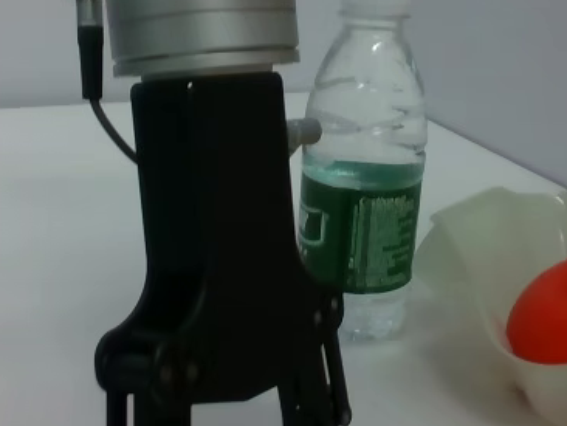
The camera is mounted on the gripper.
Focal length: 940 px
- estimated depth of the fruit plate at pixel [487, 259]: 490 mm
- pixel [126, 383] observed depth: 259 mm
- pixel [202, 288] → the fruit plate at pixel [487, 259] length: 262 mm
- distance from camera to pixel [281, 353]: 278 mm
